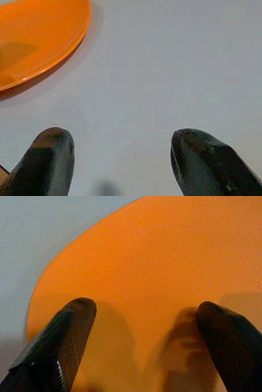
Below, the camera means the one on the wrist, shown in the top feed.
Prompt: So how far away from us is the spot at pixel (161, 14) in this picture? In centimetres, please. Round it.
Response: 30 cm

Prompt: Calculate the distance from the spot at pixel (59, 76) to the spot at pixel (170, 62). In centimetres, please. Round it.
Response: 11 cm

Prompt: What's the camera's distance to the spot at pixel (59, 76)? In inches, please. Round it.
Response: 10 in

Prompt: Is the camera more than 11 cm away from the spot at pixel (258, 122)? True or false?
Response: true

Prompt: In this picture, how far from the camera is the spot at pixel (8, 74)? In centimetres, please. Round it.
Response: 27 cm

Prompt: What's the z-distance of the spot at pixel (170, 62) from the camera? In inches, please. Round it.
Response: 9 in

